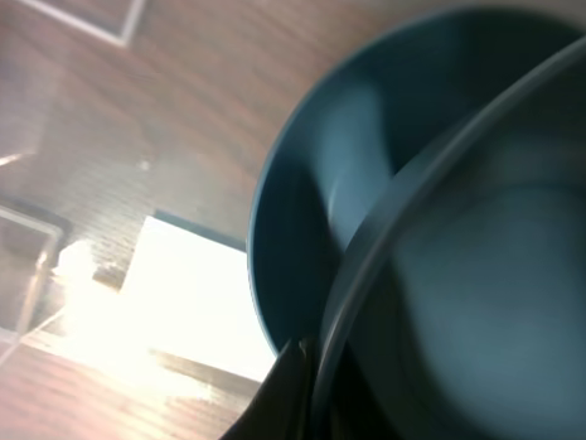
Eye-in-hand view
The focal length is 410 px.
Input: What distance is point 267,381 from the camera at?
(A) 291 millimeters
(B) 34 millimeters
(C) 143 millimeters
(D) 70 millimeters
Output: D
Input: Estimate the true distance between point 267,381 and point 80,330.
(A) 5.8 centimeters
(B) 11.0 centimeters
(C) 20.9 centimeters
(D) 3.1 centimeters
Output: C
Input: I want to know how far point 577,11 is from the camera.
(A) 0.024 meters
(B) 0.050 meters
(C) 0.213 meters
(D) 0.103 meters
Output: C
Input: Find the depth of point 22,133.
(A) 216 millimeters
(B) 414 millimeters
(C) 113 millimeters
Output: A
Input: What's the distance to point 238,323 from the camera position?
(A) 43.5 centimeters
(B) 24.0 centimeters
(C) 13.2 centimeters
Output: B
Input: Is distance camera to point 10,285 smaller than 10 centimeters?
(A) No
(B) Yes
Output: A
